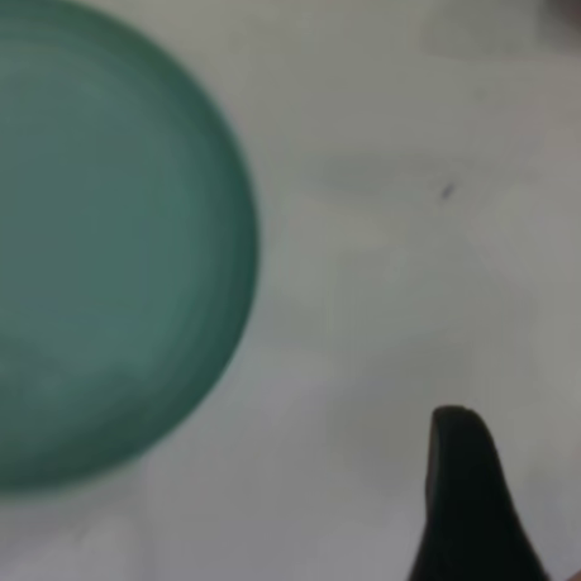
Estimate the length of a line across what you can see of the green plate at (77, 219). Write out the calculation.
True span ≈ 20.5 cm
Opposite edges: (77, 4), (77, 479)
Apparent span = 479 - 4 = 475 px
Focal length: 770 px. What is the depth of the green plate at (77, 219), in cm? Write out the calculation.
Depth = focal length × true span / apparent span = 770 × 20.5 / 475 = 33.2 cm
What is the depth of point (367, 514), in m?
0.400
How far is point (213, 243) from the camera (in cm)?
36.3
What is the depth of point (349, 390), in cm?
40.0
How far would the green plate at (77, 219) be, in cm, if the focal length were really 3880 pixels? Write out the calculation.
Depth = focal length × true span / apparent span = 3880 × 20.5 / 475 = 167.5 cm
